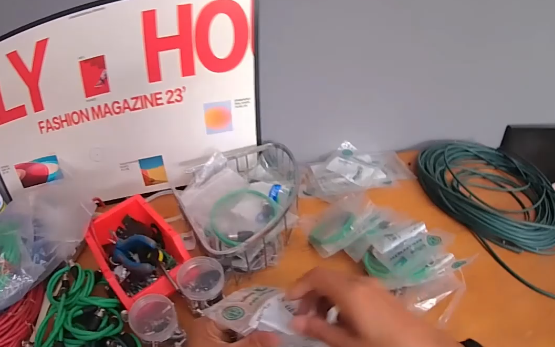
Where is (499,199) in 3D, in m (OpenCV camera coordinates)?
(0.507, 0.053, 0.616)

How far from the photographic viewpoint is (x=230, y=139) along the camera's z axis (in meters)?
0.623

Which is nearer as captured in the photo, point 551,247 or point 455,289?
point 455,289

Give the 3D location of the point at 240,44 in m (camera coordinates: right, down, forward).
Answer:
(-0.070, -0.224, 0.530)

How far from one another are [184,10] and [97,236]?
1.263 ft

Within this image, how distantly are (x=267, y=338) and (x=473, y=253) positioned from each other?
0.396 metres

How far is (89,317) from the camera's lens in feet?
1.155

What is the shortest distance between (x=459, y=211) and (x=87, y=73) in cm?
73.2

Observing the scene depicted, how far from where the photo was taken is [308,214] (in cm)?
58.5

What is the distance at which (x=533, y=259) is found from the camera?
0.468m

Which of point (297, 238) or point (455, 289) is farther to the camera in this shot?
point (297, 238)

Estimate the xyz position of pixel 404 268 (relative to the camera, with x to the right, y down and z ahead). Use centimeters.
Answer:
(16.9, 12.9, 39.8)

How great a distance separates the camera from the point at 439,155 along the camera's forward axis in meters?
0.718

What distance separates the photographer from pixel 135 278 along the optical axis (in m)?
0.415

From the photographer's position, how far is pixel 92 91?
49.1 cm

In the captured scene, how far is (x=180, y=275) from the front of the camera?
425 mm

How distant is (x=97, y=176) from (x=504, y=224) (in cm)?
80.9

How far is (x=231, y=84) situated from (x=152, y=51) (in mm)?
156

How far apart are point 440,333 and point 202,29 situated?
1.783 feet

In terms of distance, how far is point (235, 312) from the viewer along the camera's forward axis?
0.306 metres
